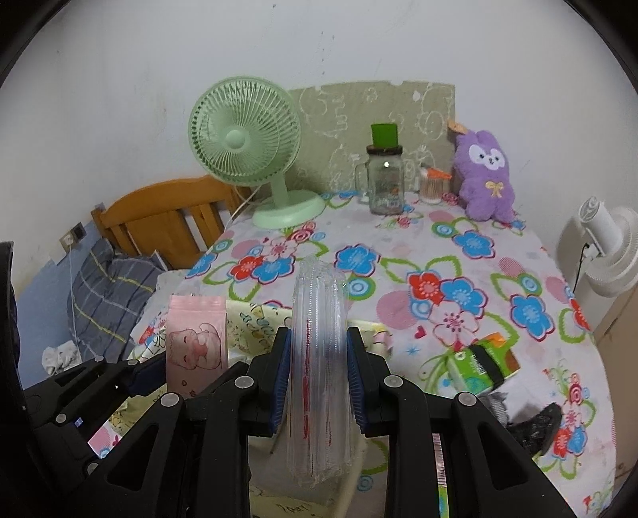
Operator: Give the pixel coordinates of the flowery worktop.
Robot: column 458, row 279
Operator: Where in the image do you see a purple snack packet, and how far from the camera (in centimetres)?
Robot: I can't see the purple snack packet here.
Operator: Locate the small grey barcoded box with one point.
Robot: I can't spot any small grey barcoded box.
